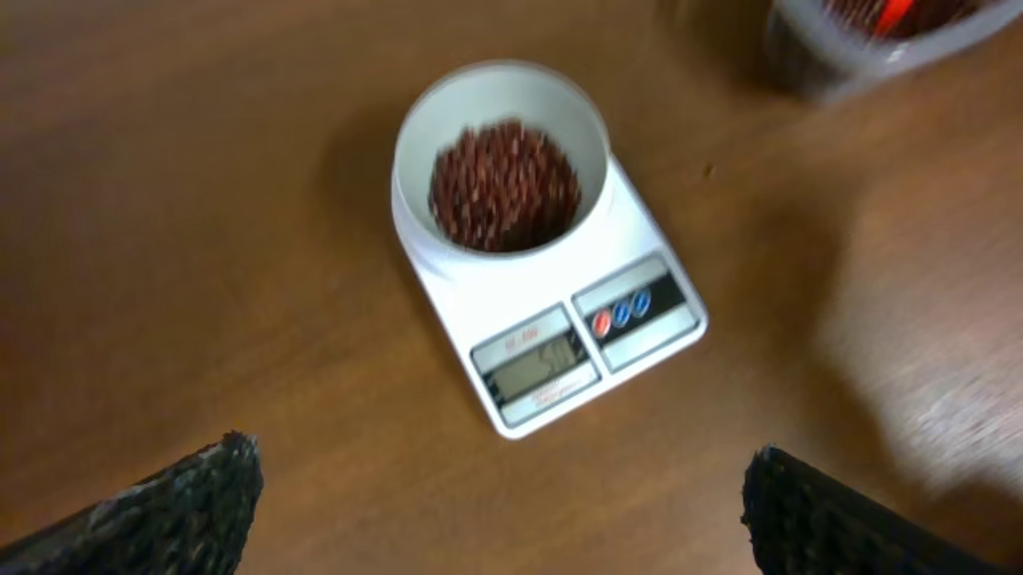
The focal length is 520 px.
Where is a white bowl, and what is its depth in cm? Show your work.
Pixel: (491, 93)
Edge pixels: (395, 164), (607, 158)
Size in the image = √((607 - 395)² + (164 - 158)²) = 212 px
True size ≈ 12.1 cm
Depth = focal length × true size / size in the image = 520 × 12.1 / 212 = 29.7 cm
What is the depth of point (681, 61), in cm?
40.4
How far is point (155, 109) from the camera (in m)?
0.403
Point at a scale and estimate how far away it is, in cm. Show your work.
Pixel: (566, 313)
Edge pixels: (443, 81), (611, 388)
Size in the image = √((611 - 443)² + (388 - 81)²) = 350 px
True size ≈ 21.3 cm
Depth = focal length × true size / size in the image = 520 × 21.3 / 350 = 31.6 cm
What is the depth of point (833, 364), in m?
0.343
